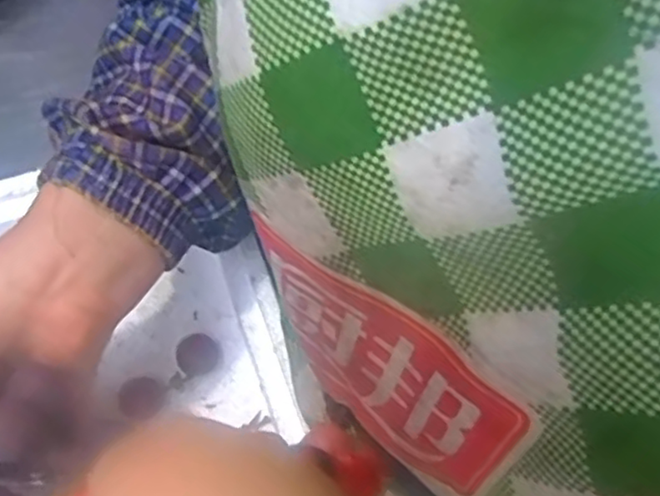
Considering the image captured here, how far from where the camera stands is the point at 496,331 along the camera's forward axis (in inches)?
7.38

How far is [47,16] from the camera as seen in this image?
21.15 inches

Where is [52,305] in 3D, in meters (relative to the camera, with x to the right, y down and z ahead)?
(-0.117, 0.024, 0.274)

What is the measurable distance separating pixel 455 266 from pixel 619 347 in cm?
4.9

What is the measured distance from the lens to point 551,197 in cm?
15.2

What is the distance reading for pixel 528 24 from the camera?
145 mm

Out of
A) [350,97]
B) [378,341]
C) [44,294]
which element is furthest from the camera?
[44,294]

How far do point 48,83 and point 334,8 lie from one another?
0.409 meters

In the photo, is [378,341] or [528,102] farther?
[378,341]

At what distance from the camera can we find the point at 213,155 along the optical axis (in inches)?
12.10

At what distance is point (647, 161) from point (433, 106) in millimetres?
52

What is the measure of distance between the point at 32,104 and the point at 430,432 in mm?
411

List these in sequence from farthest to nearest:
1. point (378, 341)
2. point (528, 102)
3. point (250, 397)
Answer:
1. point (250, 397)
2. point (378, 341)
3. point (528, 102)

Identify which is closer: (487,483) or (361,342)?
(487,483)

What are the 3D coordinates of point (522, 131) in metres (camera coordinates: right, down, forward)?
(0.043, -0.026, 0.153)

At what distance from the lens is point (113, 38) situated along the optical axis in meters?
0.310

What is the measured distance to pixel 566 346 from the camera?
166 mm

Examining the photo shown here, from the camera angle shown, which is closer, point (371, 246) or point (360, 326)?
point (371, 246)

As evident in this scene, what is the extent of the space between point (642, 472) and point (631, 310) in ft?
0.134

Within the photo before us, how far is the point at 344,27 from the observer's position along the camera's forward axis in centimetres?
16.7

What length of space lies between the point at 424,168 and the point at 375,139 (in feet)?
0.052

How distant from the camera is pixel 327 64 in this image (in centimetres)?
17.5

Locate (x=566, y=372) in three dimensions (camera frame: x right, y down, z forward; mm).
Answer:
(60, 32, 168)
